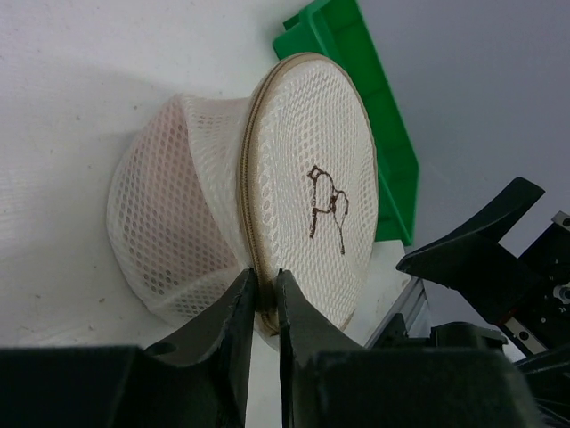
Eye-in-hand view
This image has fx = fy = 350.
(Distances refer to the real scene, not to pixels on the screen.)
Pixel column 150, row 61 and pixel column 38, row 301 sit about 7.4 inches from each other.
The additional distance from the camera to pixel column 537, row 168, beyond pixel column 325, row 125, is 17.1 inches.
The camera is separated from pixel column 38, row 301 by 6.9 inches.
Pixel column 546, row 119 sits 23.9 inches from the camera.
